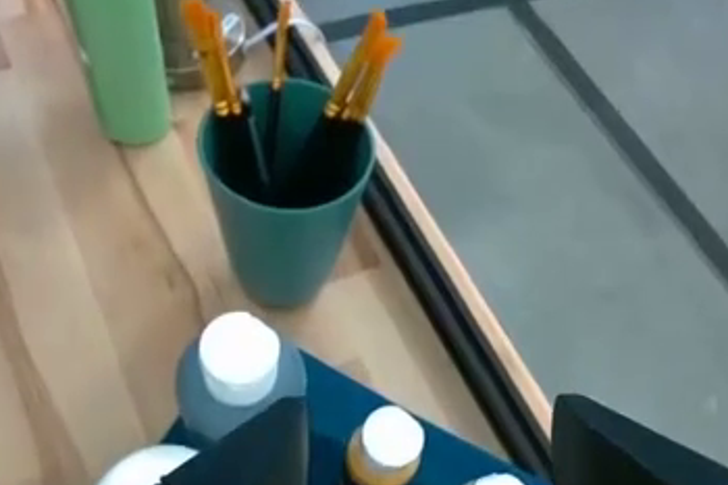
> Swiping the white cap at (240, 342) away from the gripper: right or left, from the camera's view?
Left.
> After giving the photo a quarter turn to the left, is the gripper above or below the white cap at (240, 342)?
Above.
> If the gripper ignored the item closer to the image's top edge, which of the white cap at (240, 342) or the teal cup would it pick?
The white cap.
